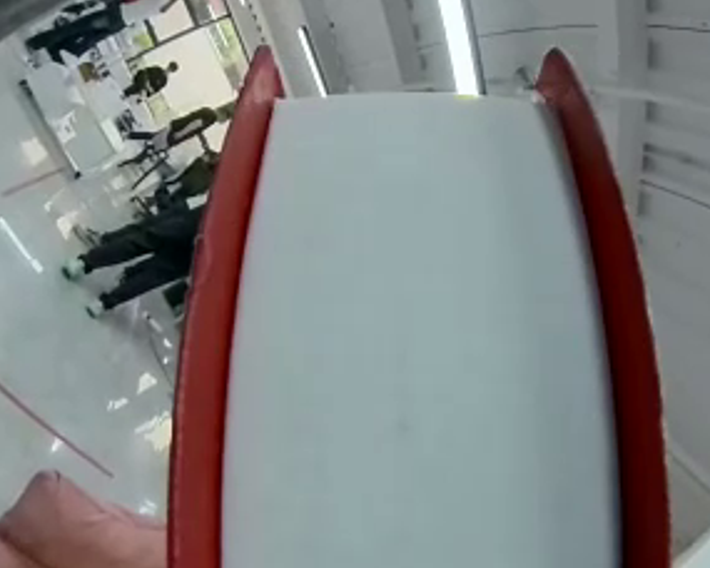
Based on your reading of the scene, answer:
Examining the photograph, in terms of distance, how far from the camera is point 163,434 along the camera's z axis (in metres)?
2.23

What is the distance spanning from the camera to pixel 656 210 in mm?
1628

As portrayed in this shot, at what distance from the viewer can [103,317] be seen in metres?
2.40

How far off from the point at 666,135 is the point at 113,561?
2444mm

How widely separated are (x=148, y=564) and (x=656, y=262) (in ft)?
8.00

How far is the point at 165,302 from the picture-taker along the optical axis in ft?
12.44

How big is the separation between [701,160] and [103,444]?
3050 millimetres

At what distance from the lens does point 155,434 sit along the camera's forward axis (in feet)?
7.06

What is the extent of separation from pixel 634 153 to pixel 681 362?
1173 mm

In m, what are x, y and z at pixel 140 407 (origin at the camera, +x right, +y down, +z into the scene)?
(-1.370, 0.686, 2.187)

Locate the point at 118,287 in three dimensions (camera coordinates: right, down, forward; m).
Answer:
(-1.510, -0.054, 2.357)

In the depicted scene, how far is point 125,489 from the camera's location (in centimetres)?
155.4

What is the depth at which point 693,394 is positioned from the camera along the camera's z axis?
1.58m

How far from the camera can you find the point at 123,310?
277.5 centimetres

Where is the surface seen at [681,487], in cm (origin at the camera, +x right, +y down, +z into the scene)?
(220.4, 120.5, 171.1)

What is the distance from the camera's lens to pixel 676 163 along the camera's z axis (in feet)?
4.76
